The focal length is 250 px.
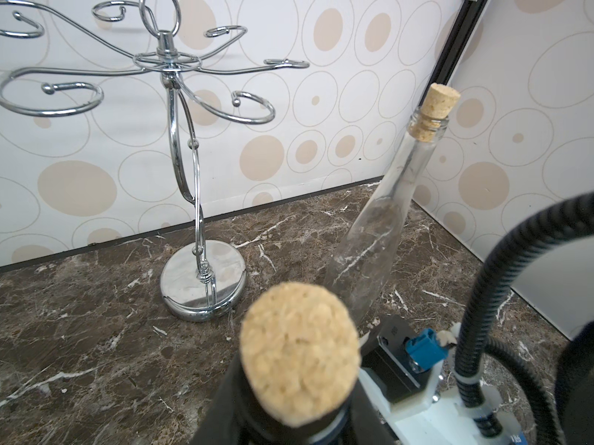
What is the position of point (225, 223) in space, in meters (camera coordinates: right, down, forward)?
(-0.156, 0.001, 0.534)

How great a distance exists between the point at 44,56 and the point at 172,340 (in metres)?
0.387

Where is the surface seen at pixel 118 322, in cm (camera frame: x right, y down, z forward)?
(-27.0, 14.2, 36.7)

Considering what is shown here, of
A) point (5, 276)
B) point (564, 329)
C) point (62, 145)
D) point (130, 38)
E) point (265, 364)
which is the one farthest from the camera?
point (564, 329)

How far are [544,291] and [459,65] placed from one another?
48.8 centimetres

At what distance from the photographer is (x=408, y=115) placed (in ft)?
2.176

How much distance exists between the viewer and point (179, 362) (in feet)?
1.129

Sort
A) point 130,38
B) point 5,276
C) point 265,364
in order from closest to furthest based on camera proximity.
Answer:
1. point 265,364
2. point 130,38
3. point 5,276

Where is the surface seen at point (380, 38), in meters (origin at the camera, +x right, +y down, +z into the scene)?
(0.161, -0.335, 0.489)

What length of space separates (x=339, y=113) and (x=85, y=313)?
22.99 inches

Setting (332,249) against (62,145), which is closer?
(62,145)

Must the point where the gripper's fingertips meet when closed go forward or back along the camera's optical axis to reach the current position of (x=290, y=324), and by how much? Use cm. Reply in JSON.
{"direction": "back", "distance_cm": 2.6}

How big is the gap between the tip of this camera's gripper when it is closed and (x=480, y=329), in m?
0.078

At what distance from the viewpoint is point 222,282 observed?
412mm

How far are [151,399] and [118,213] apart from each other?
0.318 metres

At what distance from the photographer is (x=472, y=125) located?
22.86 inches

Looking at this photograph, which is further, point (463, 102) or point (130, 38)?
point (463, 102)

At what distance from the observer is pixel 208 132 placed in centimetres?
45.6

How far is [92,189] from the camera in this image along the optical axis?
0.419 m

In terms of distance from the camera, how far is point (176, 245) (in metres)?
0.477

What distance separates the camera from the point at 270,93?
0.462 m

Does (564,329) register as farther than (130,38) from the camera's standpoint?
Yes

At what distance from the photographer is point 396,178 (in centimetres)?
23.4

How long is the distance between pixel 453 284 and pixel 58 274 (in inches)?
28.23

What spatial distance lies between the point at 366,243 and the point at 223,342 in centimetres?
25.4

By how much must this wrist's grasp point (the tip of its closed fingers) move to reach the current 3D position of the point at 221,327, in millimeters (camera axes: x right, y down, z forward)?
(-115, 103, 289)

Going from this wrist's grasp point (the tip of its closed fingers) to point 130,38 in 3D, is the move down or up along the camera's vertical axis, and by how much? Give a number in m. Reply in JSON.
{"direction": "up", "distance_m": 0.282}
